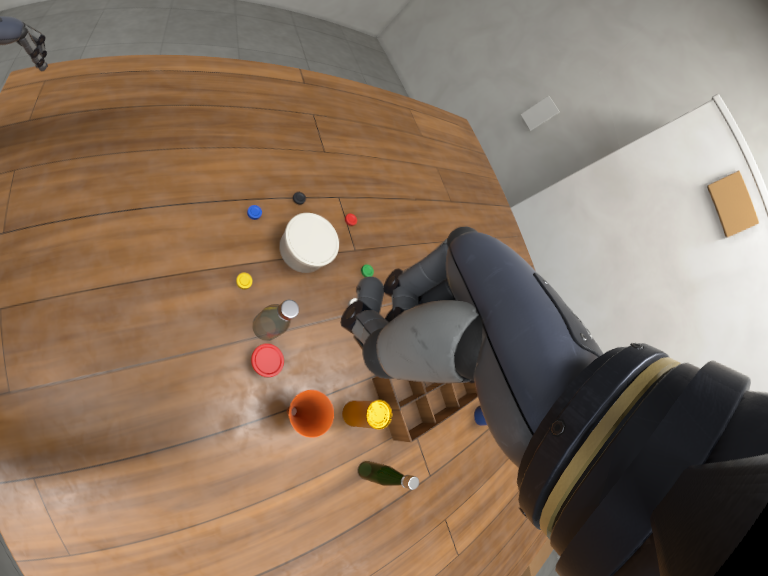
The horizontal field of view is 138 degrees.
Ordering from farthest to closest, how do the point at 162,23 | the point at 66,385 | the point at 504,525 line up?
the point at 162,23, the point at 504,525, the point at 66,385

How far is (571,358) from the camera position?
72 mm

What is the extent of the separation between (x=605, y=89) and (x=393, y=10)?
8.228 ft

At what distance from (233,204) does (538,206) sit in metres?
1.560

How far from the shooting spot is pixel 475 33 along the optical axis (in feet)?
6.943

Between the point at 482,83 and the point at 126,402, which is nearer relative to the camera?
the point at 126,402

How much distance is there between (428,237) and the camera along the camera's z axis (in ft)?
2.932

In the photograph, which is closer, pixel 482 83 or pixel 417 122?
pixel 417 122

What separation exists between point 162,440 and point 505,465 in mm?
889

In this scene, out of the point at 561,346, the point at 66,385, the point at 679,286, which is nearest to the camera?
the point at 561,346

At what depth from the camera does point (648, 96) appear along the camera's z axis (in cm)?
129.2

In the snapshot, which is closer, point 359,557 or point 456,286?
point 456,286

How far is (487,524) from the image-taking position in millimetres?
701

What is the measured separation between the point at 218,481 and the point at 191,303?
306 mm

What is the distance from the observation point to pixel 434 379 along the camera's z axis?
107 millimetres

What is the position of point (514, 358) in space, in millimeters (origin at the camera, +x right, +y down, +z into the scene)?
(34, 19, 78)

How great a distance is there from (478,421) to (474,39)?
116.53 inches

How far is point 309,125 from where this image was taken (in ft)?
2.488

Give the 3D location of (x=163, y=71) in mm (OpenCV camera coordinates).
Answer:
(-554, -544, 530)

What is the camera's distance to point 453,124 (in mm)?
1259

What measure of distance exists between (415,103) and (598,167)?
977 millimetres

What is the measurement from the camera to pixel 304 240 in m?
0.590

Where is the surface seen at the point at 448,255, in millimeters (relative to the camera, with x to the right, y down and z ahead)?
(27, -13, 130)
